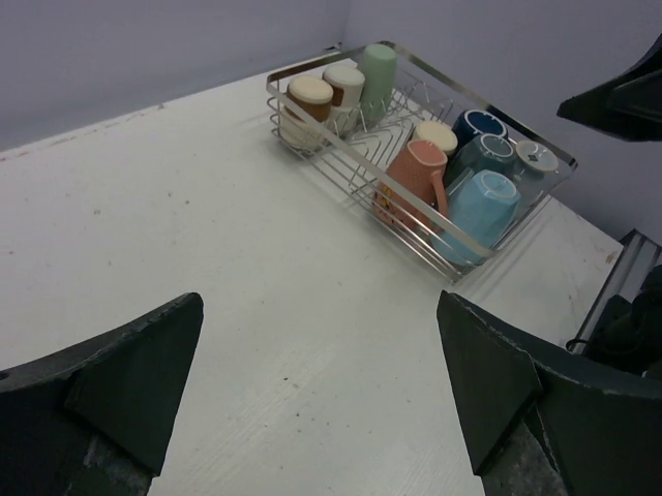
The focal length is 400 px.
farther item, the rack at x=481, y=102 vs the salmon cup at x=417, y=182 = The rack
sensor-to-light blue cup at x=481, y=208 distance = 48 cm
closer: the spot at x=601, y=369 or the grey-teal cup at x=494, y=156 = The spot at x=601, y=369
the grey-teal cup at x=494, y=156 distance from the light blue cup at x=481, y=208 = 9 cm
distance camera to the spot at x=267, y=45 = 78 cm
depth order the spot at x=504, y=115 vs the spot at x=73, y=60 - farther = The spot at x=504, y=115
